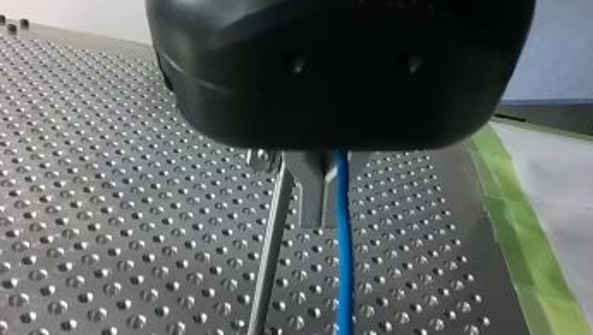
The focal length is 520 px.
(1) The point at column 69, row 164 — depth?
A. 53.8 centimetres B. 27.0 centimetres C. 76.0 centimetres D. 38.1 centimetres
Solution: D
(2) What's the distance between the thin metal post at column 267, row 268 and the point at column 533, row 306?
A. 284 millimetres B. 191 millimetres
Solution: B
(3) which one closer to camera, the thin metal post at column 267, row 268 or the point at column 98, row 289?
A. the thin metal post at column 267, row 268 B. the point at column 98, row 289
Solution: A
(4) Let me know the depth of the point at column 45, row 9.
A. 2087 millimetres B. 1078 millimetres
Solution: B
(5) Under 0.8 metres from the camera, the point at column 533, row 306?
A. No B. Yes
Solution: B
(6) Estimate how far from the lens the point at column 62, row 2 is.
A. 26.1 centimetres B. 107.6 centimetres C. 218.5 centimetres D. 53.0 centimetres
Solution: B
